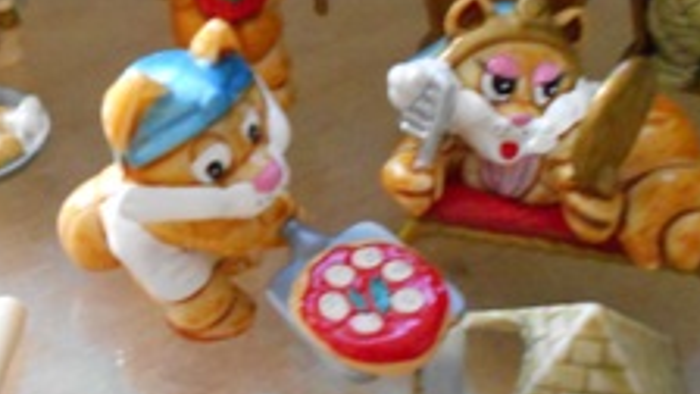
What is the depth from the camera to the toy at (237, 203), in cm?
10.7
